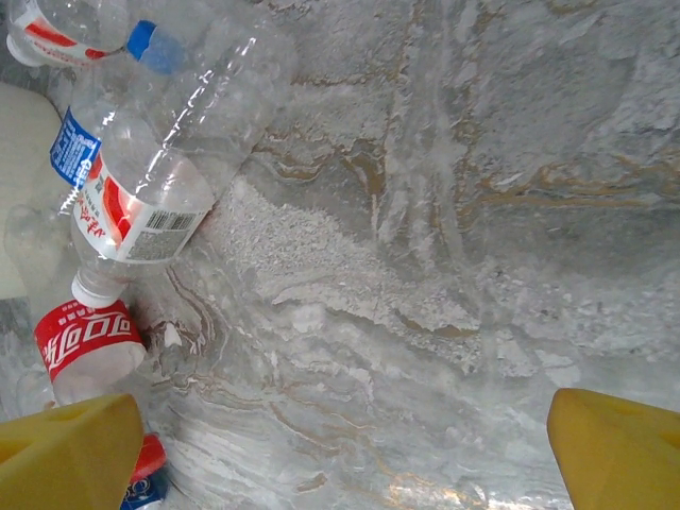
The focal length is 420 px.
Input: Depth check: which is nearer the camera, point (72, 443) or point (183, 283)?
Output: Point (72, 443).
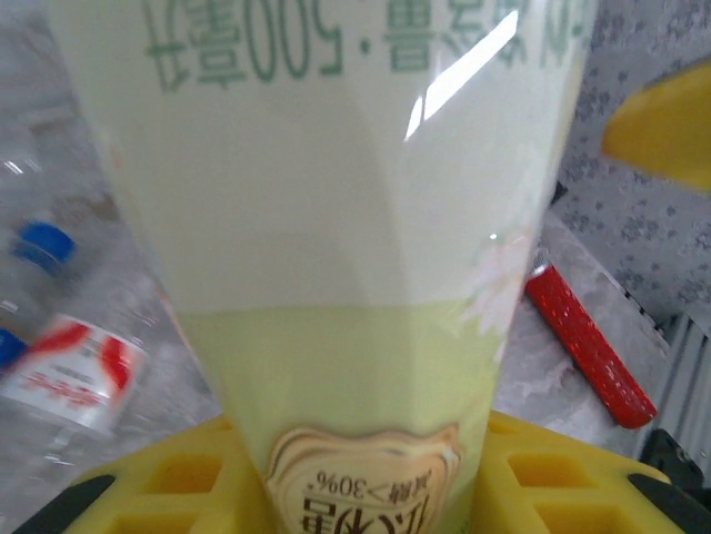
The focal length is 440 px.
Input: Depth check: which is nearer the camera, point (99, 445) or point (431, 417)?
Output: Point (431, 417).
